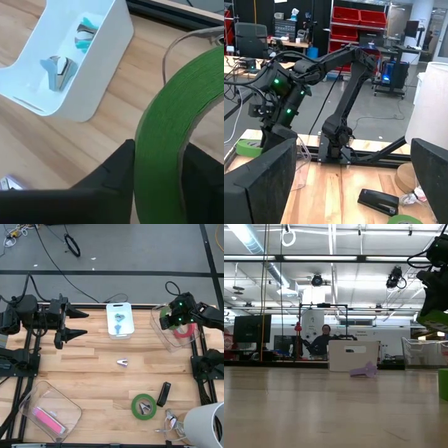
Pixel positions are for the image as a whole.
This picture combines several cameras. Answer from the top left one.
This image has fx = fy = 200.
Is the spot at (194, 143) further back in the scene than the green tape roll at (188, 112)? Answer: Yes.
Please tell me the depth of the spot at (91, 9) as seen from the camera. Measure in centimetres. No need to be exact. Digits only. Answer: 34
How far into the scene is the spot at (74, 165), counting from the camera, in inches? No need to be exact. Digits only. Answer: 12
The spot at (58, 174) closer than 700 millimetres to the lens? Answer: Yes.
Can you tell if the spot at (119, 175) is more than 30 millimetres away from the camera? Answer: Yes.
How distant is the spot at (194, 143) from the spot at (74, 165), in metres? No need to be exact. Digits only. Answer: 0.17
